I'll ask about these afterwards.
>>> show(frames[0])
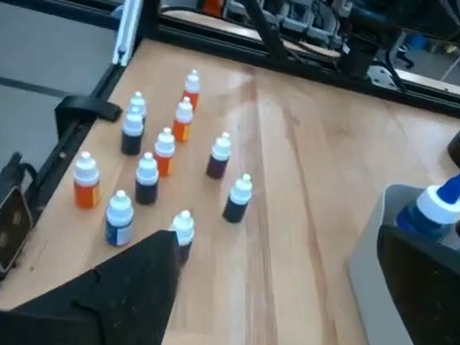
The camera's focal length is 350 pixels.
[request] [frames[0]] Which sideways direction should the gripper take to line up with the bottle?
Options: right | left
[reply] right
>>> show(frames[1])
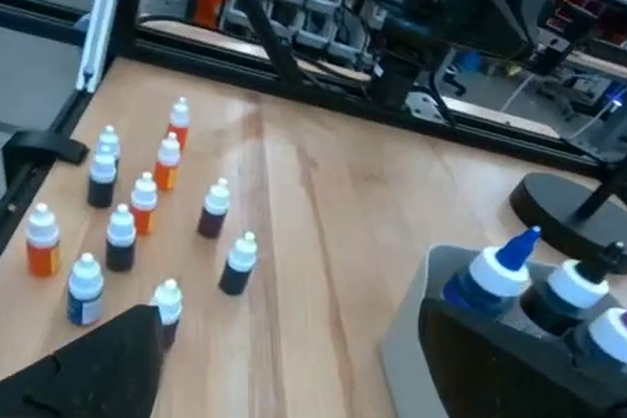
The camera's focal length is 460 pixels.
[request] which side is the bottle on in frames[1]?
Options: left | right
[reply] right
